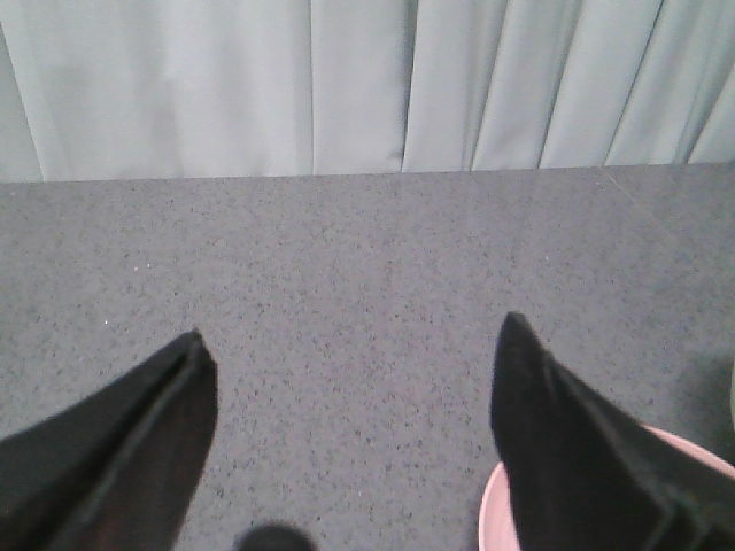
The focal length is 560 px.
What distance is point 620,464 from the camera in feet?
0.240

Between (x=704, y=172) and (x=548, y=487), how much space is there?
823mm

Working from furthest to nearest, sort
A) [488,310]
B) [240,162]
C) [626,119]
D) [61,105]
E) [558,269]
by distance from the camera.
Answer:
[626,119] > [240,162] > [61,105] > [558,269] > [488,310]

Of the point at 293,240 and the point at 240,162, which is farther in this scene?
the point at 240,162

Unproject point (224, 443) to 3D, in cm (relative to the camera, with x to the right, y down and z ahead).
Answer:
(-10.0, 13.5, 39.5)

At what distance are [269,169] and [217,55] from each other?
148 millimetres

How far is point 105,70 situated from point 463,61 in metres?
0.395

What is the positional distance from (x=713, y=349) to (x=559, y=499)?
492mm

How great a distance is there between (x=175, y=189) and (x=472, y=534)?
1.642 feet

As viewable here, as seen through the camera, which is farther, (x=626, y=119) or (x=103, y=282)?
(x=626, y=119)

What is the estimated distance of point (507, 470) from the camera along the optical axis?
0.345ft

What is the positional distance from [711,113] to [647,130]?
8.8cm

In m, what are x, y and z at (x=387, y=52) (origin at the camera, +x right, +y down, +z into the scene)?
(0.021, -0.223, 0.638)

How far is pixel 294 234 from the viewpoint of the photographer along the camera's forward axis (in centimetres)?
60.7

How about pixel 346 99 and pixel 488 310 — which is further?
pixel 346 99

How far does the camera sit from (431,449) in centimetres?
39.8

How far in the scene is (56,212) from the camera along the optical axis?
2.034 feet

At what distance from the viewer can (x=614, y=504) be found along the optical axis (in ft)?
0.240

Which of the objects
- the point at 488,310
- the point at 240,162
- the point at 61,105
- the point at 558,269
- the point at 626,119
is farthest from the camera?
the point at 626,119

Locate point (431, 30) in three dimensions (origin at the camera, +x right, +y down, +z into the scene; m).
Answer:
(0.069, -0.242, 0.623)

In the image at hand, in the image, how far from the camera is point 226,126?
66.9 cm

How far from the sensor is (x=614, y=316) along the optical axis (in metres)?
0.524

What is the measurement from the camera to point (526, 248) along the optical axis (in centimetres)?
60.8
